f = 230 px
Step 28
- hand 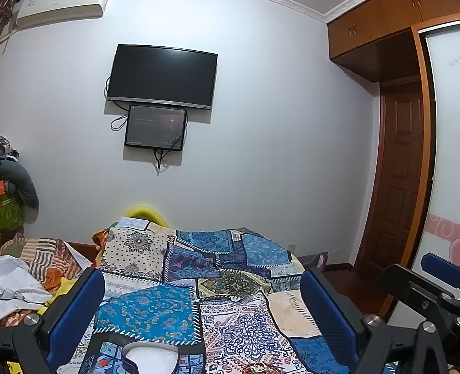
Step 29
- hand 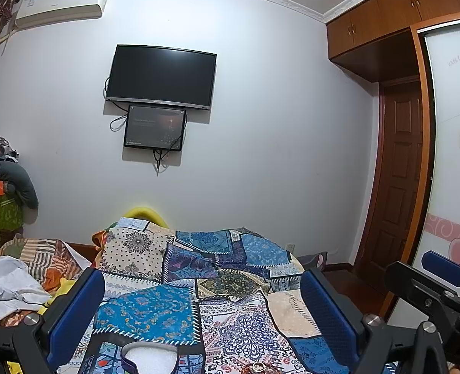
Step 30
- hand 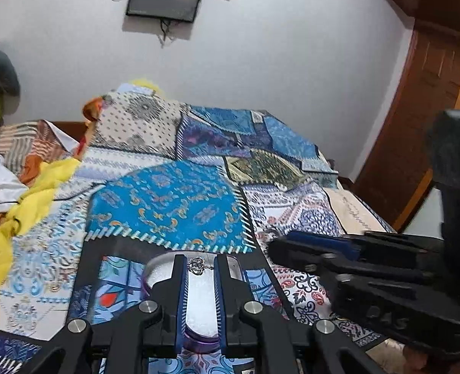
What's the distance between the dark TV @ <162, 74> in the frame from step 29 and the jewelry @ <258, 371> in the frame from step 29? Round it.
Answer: 1.6 meters.
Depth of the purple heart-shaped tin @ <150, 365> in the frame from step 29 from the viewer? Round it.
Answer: 0.3 meters.
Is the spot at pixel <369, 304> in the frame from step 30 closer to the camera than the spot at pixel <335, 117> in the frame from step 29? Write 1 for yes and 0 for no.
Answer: 1
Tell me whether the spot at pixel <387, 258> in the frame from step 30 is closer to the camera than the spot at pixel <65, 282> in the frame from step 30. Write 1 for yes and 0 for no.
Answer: 1
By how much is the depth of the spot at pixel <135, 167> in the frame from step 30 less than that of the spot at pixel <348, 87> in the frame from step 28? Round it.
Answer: 1.4 meters.
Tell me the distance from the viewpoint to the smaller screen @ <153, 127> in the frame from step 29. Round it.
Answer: 1.5 meters.
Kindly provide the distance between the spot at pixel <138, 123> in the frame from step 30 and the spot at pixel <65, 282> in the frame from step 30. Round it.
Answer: 0.5 meters.
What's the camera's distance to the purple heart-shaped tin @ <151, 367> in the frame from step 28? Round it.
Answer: 0.3 meters.
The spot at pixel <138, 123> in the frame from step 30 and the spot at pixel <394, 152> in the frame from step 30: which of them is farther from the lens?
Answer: The spot at pixel <394, 152> in the frame from step 30.
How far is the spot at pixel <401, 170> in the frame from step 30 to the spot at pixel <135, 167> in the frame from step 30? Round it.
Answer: 2.0 meters.
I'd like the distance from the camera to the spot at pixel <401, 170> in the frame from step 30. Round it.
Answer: 1.6 meters.
